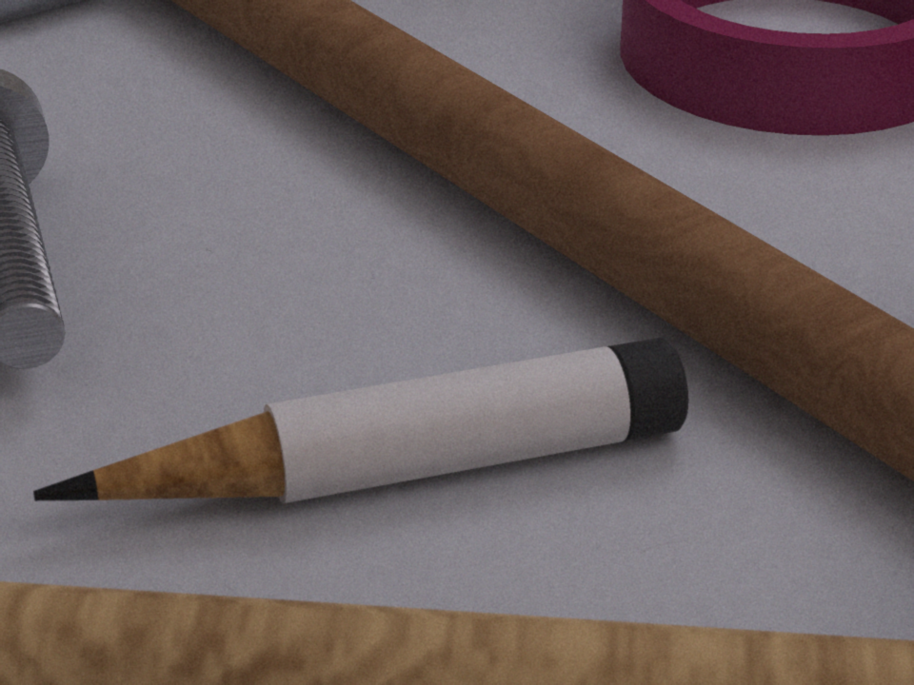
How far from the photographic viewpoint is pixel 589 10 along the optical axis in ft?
1.933

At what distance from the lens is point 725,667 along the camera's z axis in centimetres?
32.5

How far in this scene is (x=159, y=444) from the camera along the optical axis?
415 mm

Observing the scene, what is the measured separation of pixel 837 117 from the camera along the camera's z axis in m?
0.525

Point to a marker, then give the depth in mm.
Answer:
(410,429), 394 mm

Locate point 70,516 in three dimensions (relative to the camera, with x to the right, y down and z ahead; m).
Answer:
(-0.072, 0.033, 0.396)

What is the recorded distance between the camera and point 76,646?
0.331 metres

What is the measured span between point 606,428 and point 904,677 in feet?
0.323

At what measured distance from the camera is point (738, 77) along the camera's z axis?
524 millimetres

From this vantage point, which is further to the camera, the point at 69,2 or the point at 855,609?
the point at 69,2

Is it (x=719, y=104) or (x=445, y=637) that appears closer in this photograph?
(x=445, y=637)

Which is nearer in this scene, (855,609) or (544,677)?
(544,677)

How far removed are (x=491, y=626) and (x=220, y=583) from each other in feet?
0.223

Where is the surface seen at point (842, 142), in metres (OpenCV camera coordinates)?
(0.096, -0.050, 0.524)

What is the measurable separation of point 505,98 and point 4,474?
151 mm

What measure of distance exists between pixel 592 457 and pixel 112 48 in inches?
8.63

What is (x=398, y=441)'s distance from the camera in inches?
15.50

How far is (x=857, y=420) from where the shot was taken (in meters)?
0.401
